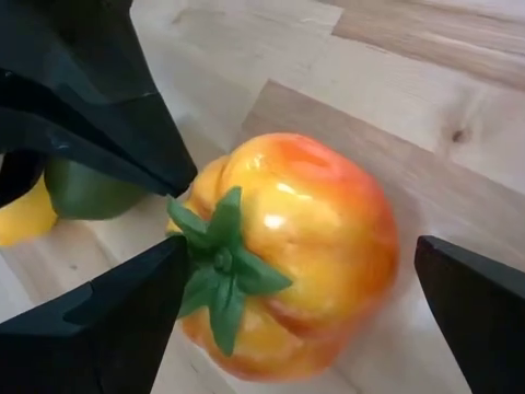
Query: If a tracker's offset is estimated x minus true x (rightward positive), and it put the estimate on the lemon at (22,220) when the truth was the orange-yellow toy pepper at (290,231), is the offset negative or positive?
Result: Negative.
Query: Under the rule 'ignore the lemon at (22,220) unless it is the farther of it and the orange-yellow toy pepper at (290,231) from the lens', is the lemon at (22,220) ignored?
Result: No.
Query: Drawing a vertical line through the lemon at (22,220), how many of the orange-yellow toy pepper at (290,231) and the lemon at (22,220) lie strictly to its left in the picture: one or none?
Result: None.
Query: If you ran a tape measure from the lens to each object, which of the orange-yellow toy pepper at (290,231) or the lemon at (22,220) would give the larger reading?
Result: The lemon.
